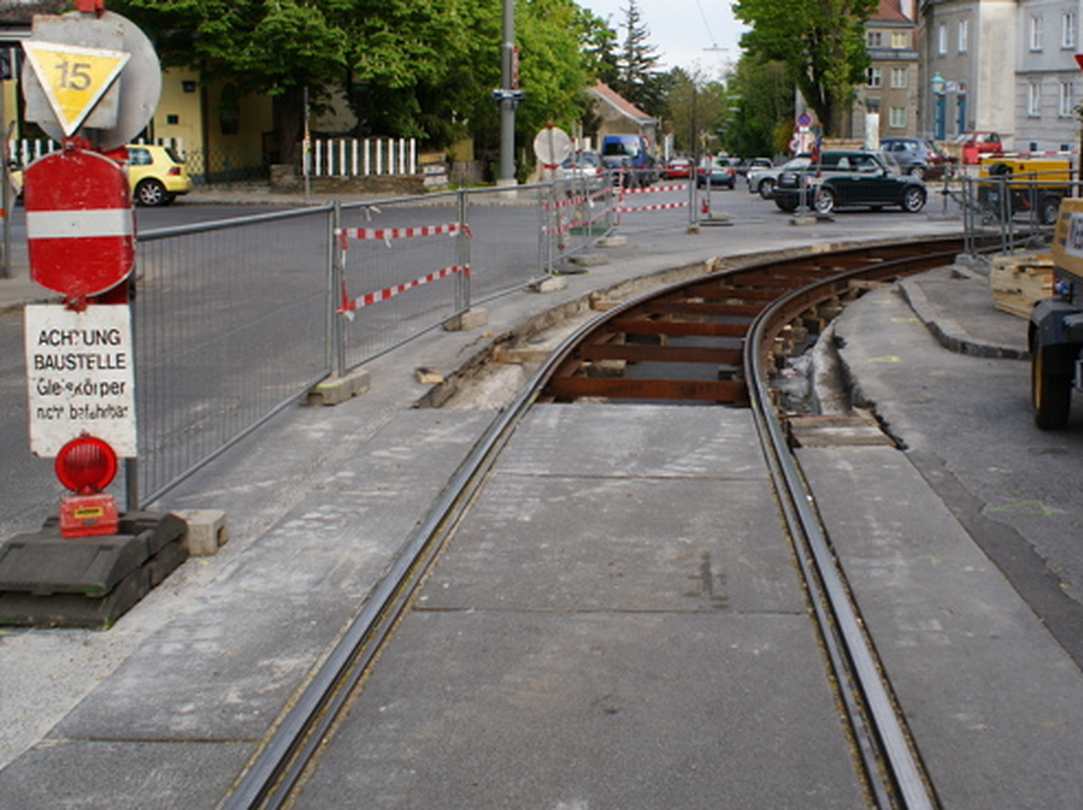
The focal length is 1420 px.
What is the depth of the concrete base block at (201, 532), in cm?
591.8
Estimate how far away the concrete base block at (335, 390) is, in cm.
921.9
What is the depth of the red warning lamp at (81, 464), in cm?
525.4
